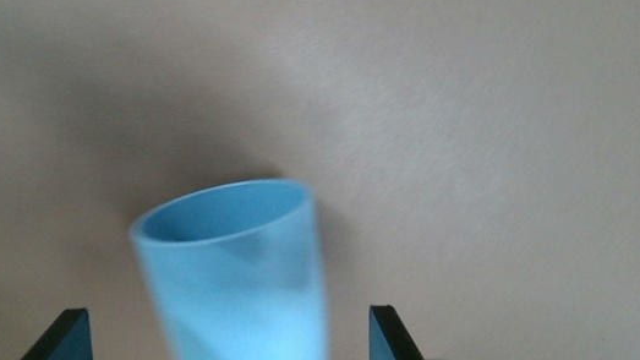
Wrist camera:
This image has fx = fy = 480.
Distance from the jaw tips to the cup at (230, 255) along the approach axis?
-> 0.9 centimeters
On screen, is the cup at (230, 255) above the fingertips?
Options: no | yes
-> yes
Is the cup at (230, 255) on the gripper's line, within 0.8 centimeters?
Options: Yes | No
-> No
